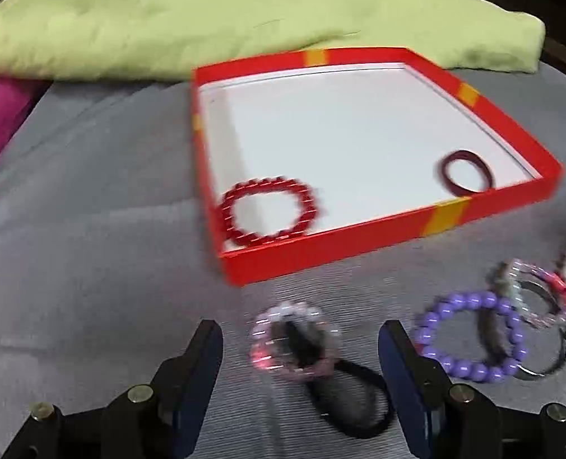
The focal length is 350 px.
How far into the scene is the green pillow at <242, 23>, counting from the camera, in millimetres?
347
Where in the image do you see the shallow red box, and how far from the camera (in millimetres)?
<494, 203>, 195 millimeters
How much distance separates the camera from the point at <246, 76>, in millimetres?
356
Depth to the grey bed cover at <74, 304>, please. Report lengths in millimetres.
179
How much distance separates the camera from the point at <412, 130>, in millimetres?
275
